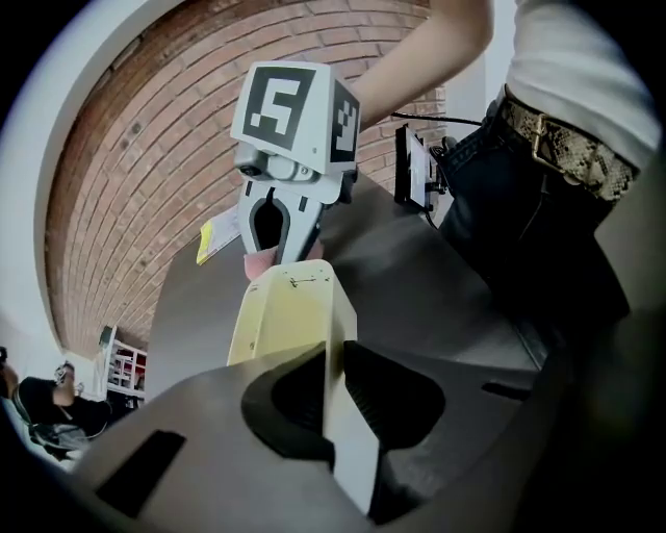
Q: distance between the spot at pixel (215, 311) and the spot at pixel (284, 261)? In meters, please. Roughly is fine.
Approximately 0.24 meters.

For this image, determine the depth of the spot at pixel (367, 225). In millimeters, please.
Approximately 267 millimeters.

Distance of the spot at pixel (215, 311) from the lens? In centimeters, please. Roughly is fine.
Approximately 27 centimeters.

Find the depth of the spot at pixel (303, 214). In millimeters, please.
Approximately 135 millimeters.

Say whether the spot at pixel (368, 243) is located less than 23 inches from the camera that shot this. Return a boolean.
True

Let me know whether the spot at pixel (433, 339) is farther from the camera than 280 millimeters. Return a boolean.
False

